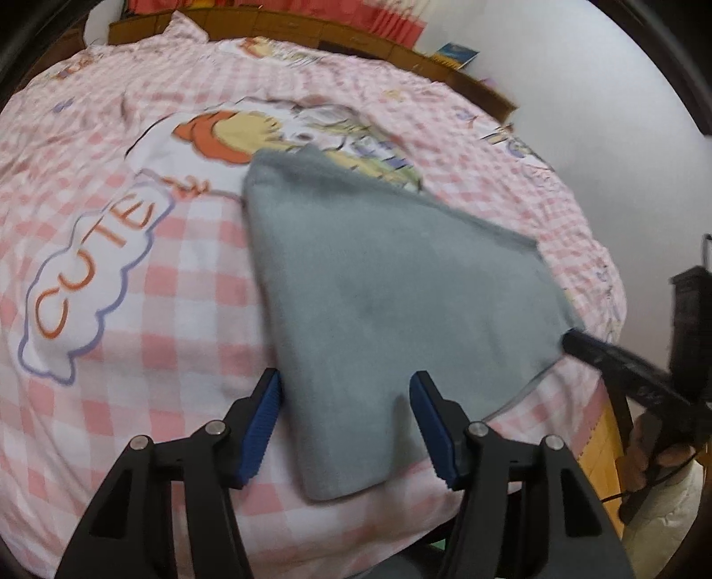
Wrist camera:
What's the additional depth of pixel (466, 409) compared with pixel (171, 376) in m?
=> It's 0.039 meters farther away.
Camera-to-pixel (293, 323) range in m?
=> It's roughly 0.119 meters from the lens.
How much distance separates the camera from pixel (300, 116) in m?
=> 0.313 meters or so.
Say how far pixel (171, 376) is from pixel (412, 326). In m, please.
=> Roughly 0.124 meters in a straight line.
